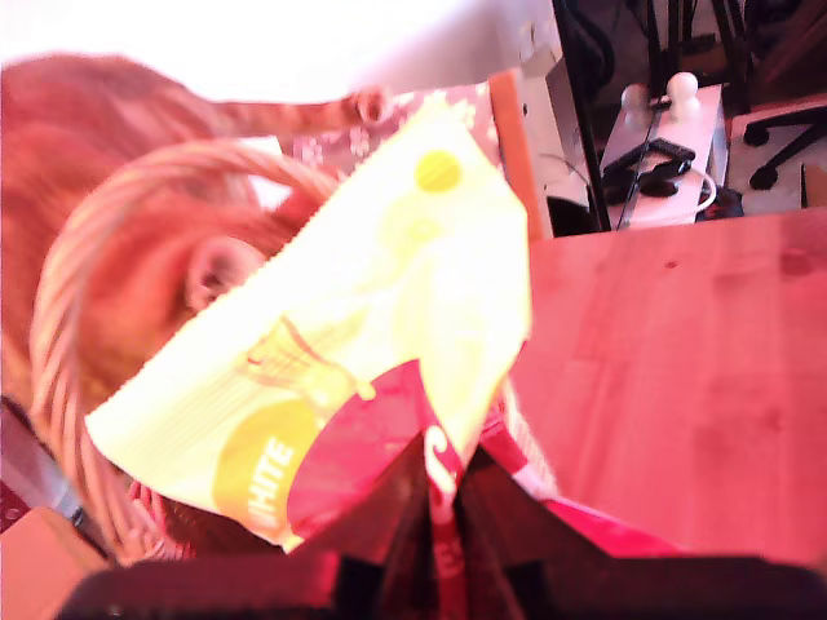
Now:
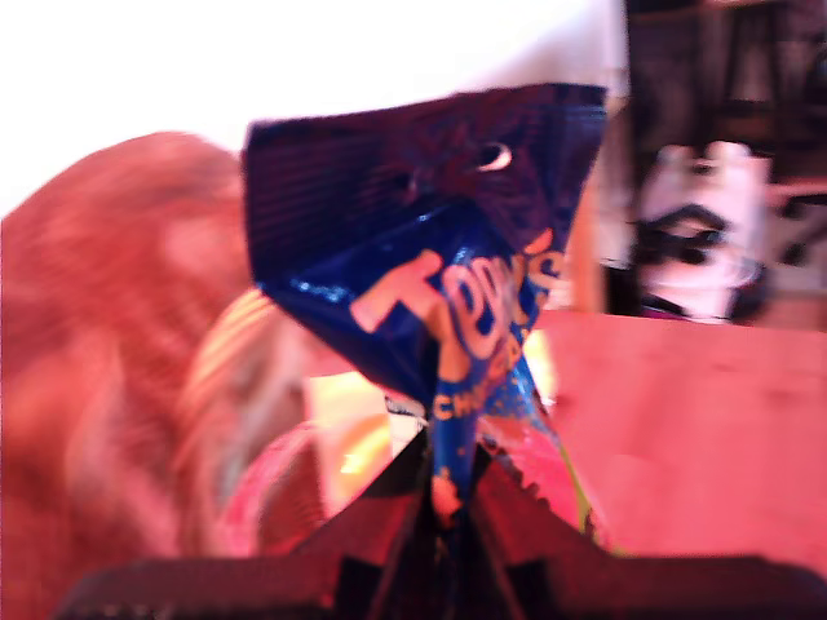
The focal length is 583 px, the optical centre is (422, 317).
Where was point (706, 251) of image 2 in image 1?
[669, 182]
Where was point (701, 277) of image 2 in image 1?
[666, 207]
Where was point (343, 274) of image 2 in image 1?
moved
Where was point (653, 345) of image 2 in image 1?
[601, 256]
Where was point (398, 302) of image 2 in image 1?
moved
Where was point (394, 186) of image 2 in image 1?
moved
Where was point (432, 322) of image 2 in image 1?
moved
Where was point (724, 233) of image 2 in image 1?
[685, 162]
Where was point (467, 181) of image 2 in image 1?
moved
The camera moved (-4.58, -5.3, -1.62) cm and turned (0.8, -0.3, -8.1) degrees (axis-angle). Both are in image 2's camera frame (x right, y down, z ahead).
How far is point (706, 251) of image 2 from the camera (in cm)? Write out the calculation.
Same point in image 1: (669, 182)
Lens distortion: small
Without the rotation = (669, 182) rotated by (-0.8, 0.3, 8.1) degrees = (688, 227)
Disparity in y = 227 - 251 = -24 px
Pixels from centre = 227 - 317 = -90 px
Depth = (focal length * move down - pixels from centre * move ahead) / disparity = (583 * (-5.3) - (-90) * (-1.62)) / (-24) = (-3089.9 - 145.8) / (-24) = -3235.7 / (-24) = 134.8 cm
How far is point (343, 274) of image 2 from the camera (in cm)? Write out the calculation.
Same point in image 1: it moved, so can't triangulate
Depth ~ 9.0 cm
